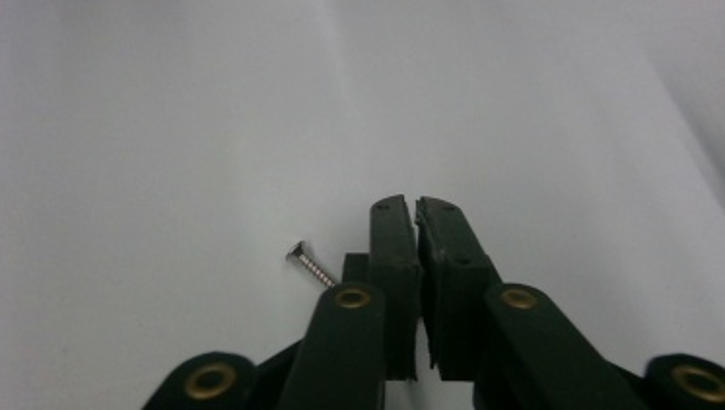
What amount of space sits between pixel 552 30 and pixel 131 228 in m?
0.145

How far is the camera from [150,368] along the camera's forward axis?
4.20 inches

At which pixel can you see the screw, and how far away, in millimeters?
(311, 267), 112 millimeters

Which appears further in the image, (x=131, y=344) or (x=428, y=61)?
(x=428, y=61)

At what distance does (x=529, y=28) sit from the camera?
0.139 metres

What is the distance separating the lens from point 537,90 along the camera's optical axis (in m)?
0.130

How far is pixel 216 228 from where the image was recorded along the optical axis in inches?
4.67

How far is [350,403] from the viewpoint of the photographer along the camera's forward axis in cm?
4.9

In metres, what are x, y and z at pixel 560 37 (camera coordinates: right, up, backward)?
(0.066, 0.055, -0.137)

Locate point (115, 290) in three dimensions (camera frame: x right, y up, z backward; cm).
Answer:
(-6.6, -2.3, -11.4)

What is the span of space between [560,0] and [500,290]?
120 millimetres

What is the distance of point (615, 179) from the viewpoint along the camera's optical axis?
11.9cm

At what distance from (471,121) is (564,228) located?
41 millimetres

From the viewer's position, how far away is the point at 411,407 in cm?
10.1

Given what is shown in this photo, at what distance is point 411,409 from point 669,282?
0.248 feet

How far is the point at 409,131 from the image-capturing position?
0.127 metres

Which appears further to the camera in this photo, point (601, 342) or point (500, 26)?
point (500, 26)
